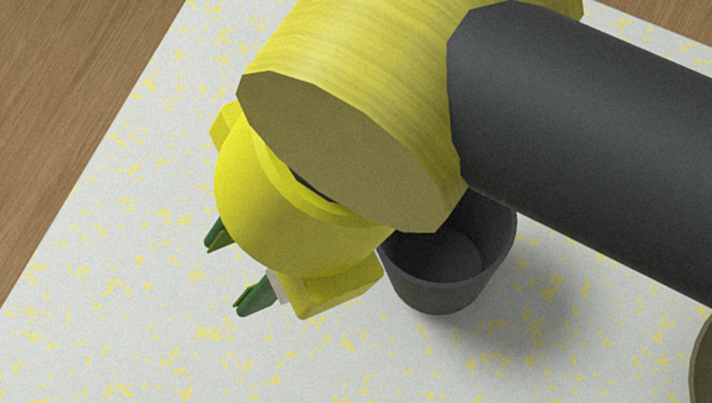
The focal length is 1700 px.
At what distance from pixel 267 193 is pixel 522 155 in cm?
13.8

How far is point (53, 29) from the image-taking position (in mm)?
2136

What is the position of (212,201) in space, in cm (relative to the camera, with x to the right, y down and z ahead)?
(-8.7, 0.0, 103.6)

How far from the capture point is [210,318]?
1005 mm

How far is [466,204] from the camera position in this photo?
0.995 metres

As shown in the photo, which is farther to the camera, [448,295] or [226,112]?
[448,295]

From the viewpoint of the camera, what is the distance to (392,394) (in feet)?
3.230

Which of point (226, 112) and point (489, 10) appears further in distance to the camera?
point (226, 112)

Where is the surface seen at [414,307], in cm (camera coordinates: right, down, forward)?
(3.4, 6.3, 100.0)

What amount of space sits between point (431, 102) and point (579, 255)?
1.753 feet

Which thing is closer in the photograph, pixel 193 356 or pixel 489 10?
pixel 489 10

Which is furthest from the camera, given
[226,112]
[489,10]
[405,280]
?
[405,280]

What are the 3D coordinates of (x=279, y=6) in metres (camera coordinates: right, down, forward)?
(-0.049, -0.126, 1.092)

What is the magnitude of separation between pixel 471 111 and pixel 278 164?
0.377 ft

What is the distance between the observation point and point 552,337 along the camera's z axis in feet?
3.274

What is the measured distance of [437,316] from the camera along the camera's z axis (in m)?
1.004

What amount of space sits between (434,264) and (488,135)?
1.702ft

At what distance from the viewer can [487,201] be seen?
0.977 metres

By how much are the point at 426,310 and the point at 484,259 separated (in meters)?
0.048

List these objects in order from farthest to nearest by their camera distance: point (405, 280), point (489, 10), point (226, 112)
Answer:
1. point (405, 280)
2. point (226, 112)
3. point (489, 10)

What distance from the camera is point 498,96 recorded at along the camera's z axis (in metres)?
0.495

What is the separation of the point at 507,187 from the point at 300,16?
3.27 inches

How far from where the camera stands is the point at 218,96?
106.5cm
